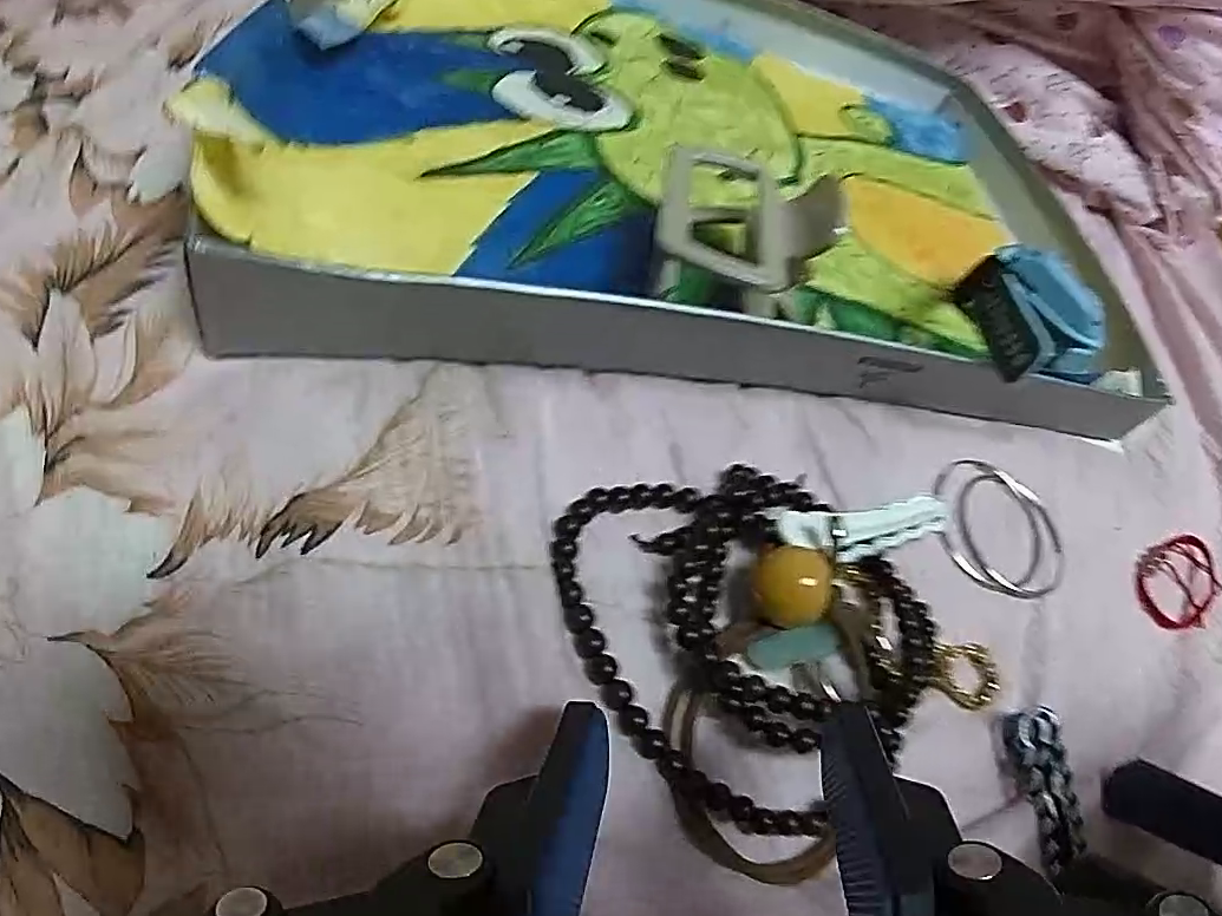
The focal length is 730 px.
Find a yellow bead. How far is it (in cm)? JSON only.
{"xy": [792, 587], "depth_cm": 15.6}
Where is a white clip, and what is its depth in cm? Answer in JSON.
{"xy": [857, 534], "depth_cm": 17.9}
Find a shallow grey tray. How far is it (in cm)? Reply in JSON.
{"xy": [261, 305], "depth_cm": 13.2}
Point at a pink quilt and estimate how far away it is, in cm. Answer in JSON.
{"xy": [123, 625], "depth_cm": 10.5}
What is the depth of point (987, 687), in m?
0.188
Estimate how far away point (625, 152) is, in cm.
23.4
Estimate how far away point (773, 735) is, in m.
0.147
